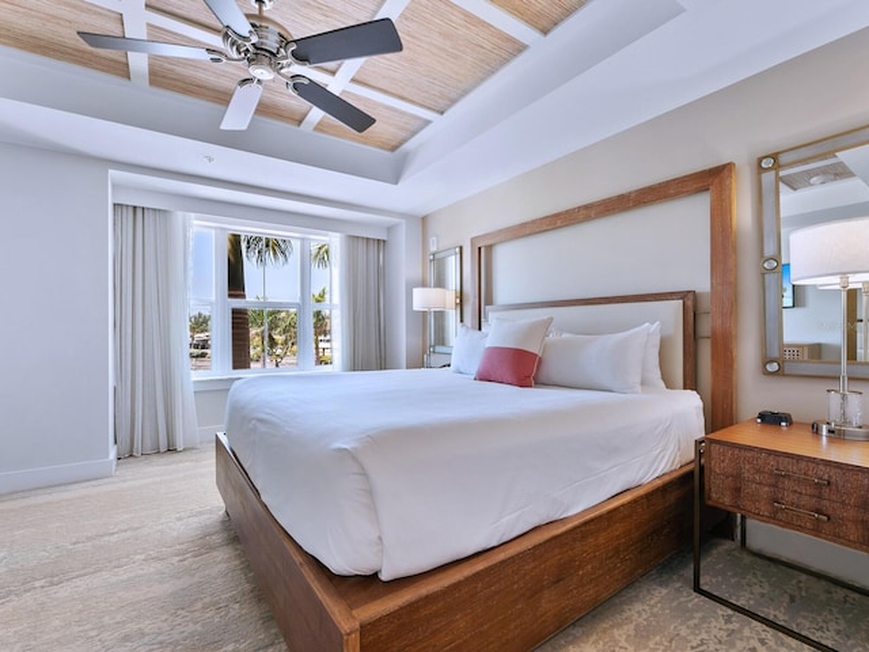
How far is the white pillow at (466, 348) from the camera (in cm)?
310.4
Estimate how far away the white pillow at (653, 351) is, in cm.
233.0
